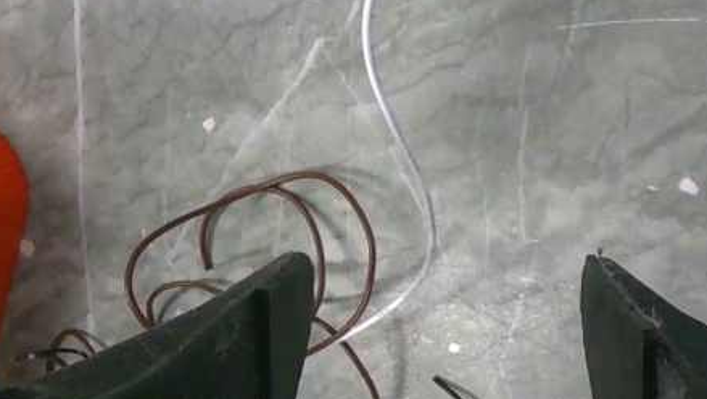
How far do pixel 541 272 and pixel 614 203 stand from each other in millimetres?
27

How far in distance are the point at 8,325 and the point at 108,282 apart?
0.06 meters

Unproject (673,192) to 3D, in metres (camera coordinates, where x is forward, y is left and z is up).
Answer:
(0.154, -0.075, 0.002)

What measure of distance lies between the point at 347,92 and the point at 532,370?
0.295ft

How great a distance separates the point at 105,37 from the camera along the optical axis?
22.2 centimetres

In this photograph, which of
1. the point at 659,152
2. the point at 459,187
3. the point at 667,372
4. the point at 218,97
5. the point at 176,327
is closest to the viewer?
the point at 667,372

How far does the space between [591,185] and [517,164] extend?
19 millimetres

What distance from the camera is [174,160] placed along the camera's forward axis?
223 millimetres

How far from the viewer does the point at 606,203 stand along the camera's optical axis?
162 mm

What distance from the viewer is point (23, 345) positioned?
28.4 centimetres

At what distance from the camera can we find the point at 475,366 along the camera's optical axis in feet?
0.63

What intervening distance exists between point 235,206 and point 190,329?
0.372 feet

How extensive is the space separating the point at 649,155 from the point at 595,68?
0.079 ft

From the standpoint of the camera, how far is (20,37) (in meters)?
0.24

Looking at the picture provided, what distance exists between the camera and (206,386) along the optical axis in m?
0.10

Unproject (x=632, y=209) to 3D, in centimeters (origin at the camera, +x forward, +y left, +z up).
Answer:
(16.0, -6.7, -0.3)

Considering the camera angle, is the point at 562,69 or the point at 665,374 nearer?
the point at 665,374

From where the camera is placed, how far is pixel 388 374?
0.21 metres

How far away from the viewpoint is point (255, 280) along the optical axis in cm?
12.8

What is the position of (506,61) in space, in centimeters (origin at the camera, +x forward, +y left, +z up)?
(16.5, -3.7, 3.3)

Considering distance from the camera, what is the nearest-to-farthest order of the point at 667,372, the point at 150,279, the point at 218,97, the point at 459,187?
1. the point at 667,372
2. the point at 459,187
3. the point at 218,97
4. the point at 150,279

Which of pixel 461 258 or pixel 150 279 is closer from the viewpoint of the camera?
pixel 461 258

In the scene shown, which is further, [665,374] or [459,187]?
[459,187]
